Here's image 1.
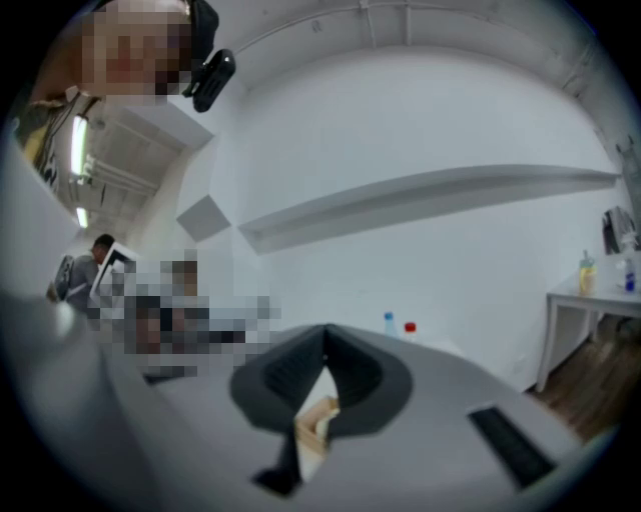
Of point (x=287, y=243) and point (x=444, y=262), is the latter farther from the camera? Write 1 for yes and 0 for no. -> 0
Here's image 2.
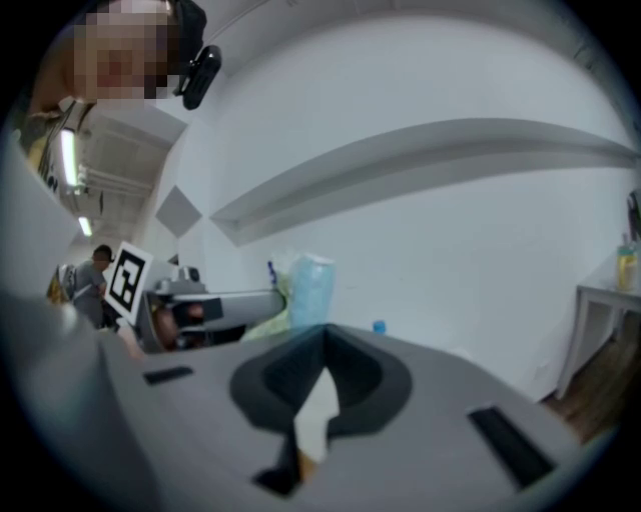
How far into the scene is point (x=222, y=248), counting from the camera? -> ~66.7 cm
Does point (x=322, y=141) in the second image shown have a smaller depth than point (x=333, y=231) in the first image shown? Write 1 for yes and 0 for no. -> 1
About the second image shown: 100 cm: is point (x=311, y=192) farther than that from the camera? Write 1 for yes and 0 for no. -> 0
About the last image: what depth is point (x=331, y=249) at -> ~56.9 cm
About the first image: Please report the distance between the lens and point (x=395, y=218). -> ~66.8 cm
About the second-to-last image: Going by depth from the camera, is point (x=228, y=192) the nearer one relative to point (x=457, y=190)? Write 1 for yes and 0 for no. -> 0
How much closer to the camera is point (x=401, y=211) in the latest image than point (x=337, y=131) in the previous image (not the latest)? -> 14.3 cm
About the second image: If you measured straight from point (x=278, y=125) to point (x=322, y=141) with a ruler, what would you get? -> ~24.2 cm
